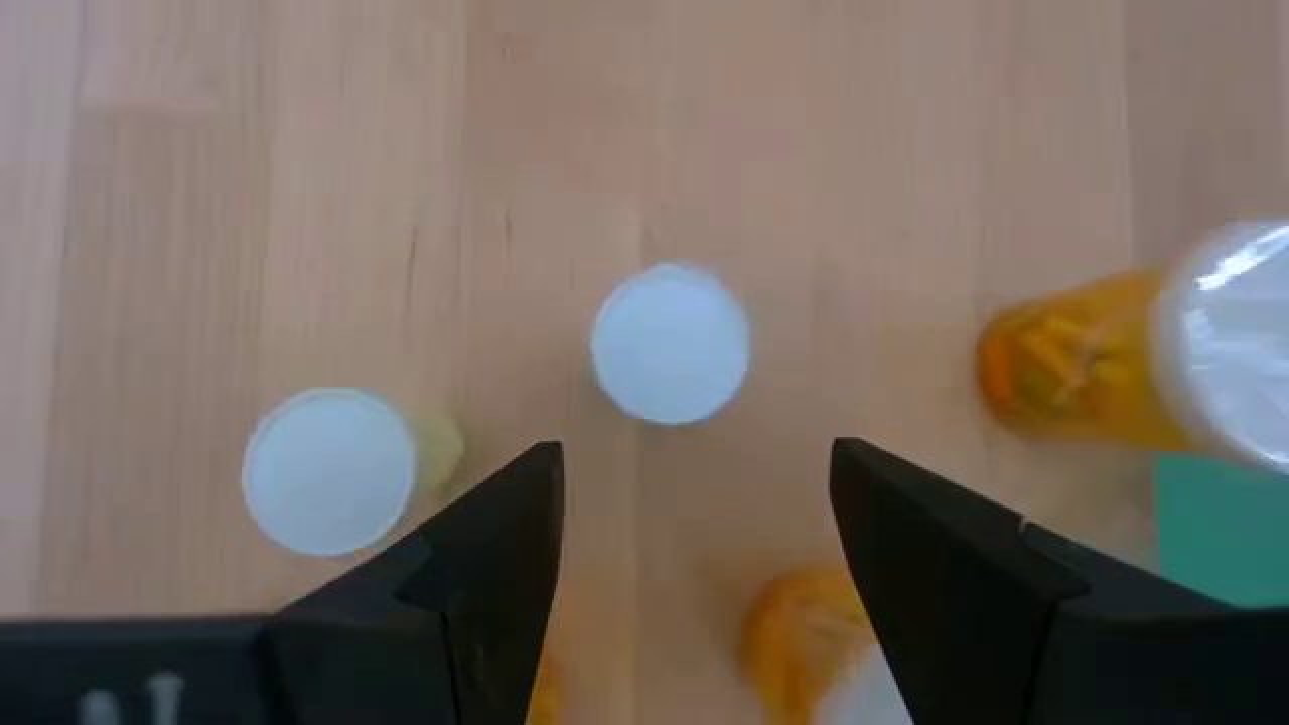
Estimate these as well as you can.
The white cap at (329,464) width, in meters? Around 0.027m, I'd say.
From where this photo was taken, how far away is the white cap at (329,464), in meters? It's 0.103m away.
